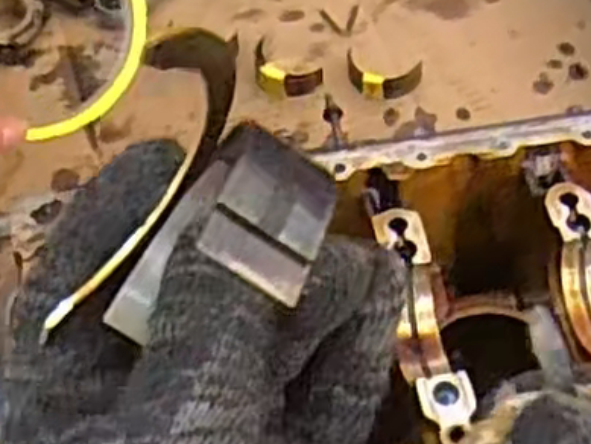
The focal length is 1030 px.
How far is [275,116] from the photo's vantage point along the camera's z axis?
0.883 m

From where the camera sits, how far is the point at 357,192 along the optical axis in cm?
56.6

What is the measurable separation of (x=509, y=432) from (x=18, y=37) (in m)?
0.778

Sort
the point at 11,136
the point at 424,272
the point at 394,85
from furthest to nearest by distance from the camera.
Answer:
the point at 394,85
the point at 424,272
the point at 11,136

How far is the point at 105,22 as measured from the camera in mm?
948

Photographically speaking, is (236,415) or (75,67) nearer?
(236,415)

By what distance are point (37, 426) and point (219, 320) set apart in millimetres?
50

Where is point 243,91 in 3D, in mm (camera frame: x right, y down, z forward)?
(-45, -113, 892)

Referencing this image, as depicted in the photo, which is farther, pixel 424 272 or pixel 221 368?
pixel 424 272

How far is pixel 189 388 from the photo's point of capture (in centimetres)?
20.1

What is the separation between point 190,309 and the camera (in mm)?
214

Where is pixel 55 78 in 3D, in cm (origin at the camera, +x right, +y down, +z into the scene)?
(-21.7, -13.0, 92.2)

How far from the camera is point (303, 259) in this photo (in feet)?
0.604

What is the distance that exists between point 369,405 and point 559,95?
2.227 ft

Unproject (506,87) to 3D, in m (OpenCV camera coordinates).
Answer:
(0.179, -0.114, 0.874)

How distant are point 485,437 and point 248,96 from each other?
676 mm

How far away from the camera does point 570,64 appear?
882mm

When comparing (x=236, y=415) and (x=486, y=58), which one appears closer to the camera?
(x=236, y=415)

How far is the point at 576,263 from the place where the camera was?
0.552 m

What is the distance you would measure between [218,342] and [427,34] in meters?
0.734

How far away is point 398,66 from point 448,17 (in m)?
0.076

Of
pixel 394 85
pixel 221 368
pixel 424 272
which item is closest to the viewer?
pixel 221 368

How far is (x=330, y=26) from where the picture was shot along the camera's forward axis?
36.57 inches
